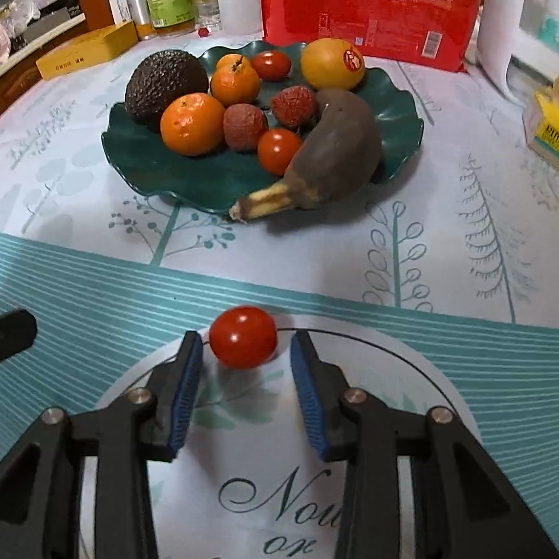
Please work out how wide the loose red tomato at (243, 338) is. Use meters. about 0.027 meters
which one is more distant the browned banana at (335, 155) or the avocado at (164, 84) the avocado
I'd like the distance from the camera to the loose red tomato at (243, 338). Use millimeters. about 111 millimeters
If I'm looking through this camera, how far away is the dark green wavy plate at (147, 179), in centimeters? about 16.5 centimeters
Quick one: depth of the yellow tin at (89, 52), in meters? about 0.355 meters
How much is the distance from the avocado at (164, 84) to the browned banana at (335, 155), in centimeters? about 14.1 centimeters
